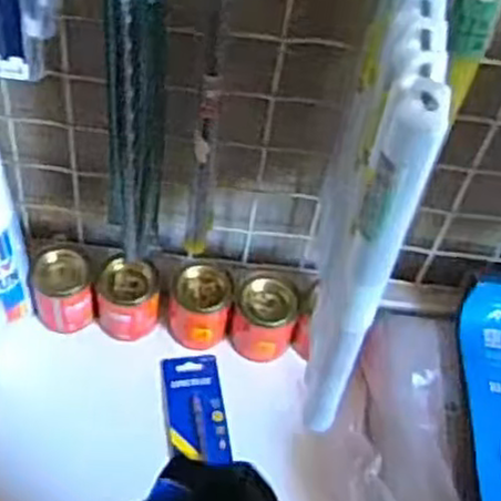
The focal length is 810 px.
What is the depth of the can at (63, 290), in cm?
72.4
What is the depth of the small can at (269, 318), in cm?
70.5
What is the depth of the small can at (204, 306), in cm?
72.2
